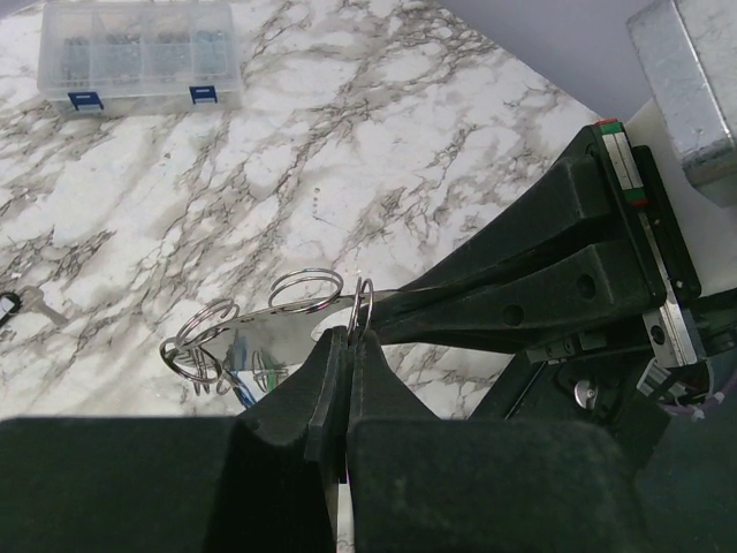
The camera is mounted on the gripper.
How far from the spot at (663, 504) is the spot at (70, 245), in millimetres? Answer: 611 millimetres
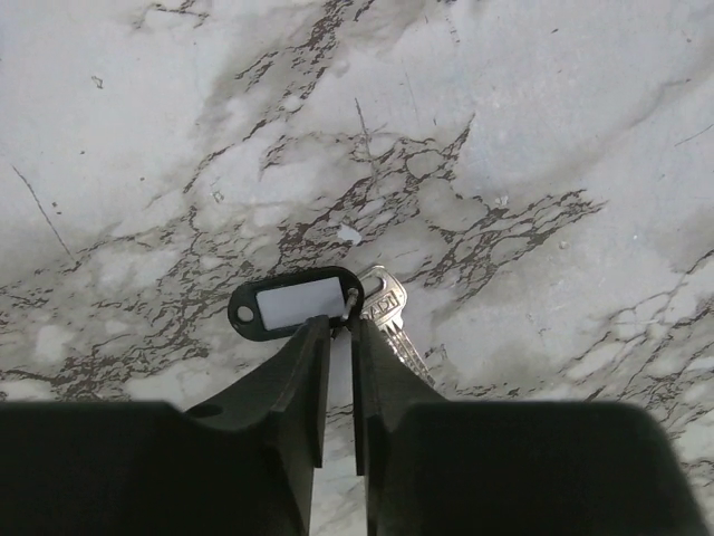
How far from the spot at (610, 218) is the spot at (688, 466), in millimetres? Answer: 118 millimetres
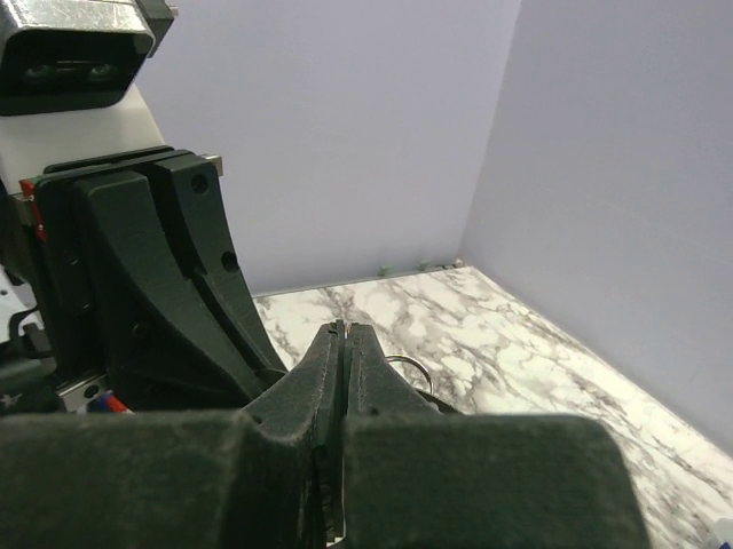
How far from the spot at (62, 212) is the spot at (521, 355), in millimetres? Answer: 703 millimetres
